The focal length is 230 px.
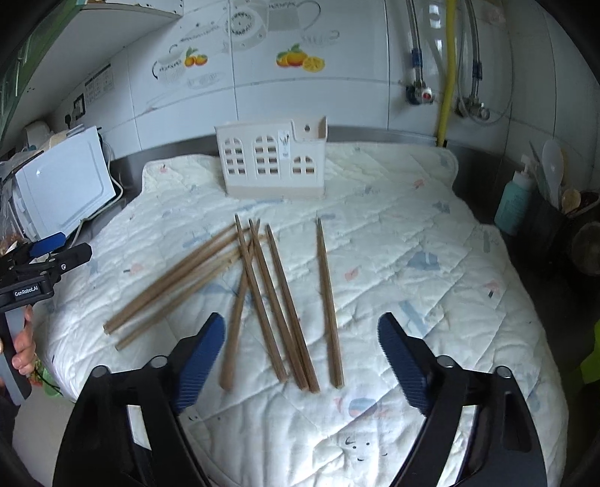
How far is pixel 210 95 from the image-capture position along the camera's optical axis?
41.1 cm

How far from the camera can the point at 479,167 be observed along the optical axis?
0.39m

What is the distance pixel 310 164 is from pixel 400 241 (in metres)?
0.19

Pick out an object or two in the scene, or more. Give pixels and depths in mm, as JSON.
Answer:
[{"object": "quilted mat", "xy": [413, 224], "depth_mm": 320}, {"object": "cream utensil holder", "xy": [272, 164], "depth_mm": 367}, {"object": "wooden chopsticks", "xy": [273, 297], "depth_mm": 219}]

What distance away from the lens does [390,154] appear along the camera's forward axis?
415 millimetres

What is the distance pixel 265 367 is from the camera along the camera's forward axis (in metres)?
0.17

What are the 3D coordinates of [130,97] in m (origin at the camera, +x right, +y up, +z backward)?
(-0.476, 0.444, -0.401)

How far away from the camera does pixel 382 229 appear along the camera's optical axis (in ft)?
1.03

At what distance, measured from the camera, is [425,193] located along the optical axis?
1.340 feet

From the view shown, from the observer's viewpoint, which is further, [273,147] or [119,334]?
[273,147]

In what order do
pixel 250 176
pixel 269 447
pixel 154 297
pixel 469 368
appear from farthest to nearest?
1. pixel 250 176
2. pixel 154 297
3. pixel 469 368
4. pixel 269 447

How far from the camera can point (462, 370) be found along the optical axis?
0.06 metres

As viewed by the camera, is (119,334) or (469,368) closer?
(469,368)

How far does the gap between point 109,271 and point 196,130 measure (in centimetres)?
39.3

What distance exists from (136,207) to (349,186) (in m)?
0.49

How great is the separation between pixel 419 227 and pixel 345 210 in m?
0.12

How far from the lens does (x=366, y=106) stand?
392 mm

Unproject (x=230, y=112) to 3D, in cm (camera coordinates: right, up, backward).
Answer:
(-15.7, 32.5, -43.8)
